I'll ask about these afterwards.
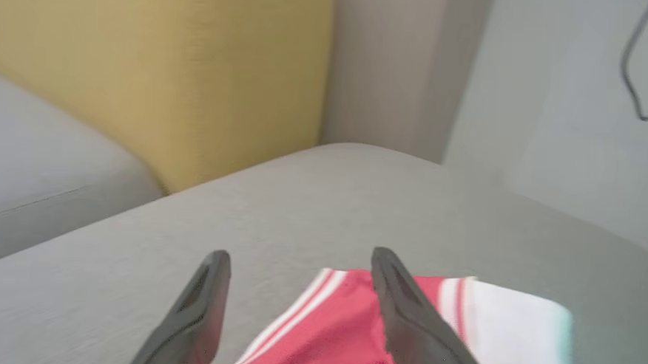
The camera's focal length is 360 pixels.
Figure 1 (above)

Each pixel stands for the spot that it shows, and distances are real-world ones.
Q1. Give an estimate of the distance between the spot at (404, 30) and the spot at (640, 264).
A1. About 45.8 centimetres apart.

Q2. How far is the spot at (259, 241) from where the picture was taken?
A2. The camera is 30.6 centimetres from the spot at (259, 241).

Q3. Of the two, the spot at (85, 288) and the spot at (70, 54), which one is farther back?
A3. The spot at (70, 54), by depth.

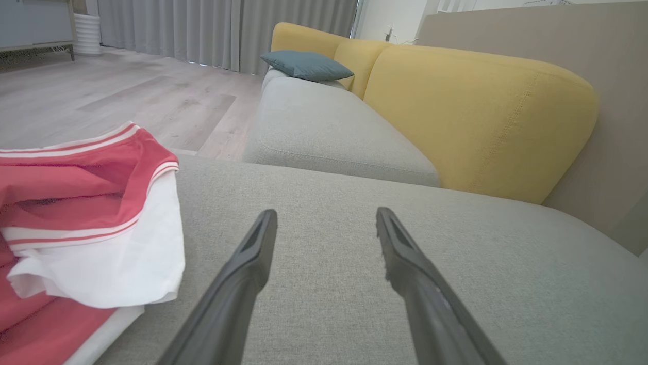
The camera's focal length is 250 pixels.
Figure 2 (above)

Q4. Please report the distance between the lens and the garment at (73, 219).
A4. That's 20.9 centimetres.

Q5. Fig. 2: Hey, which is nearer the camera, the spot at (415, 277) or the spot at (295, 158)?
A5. That's the spot at (415, 277).

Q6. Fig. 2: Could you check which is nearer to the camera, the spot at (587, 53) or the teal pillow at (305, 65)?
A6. The spot at (587, 53) is closer to the camera.

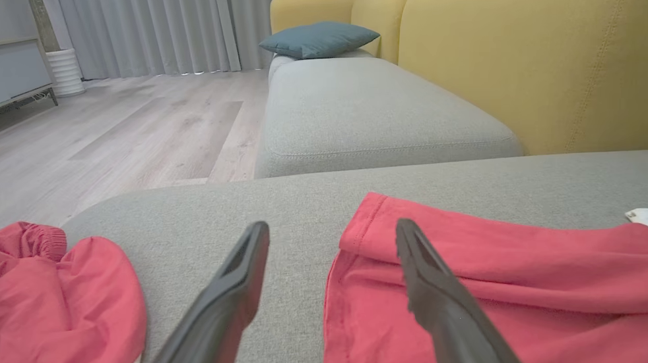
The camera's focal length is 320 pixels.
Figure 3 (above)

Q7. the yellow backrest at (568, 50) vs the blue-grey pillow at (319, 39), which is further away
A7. The blue-grey pillow, it's more distant.

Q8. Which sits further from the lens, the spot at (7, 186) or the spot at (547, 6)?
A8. I'd go with the spot at (7, 186).

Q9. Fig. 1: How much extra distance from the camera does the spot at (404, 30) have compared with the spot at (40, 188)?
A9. Around 20.7 centimetres deeper.

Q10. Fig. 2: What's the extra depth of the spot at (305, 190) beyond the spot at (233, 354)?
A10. By about 33.5 centimetres.

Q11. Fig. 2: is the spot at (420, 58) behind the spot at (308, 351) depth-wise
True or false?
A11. True

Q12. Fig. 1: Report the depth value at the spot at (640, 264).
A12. Estimated at 37.2 centimetres.

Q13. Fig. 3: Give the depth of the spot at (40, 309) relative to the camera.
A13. I'd estimate 22.2 centimetres.

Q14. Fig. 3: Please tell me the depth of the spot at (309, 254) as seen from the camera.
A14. The depth is 29.2 centimetres.

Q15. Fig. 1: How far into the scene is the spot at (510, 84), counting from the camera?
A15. Roughly 79.1 centimetres from the viewpoint.

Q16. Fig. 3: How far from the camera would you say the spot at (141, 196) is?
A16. It's about 43.5 centimetres away.

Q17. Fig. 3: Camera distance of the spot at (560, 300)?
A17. 20.3 centimetres, roughly.

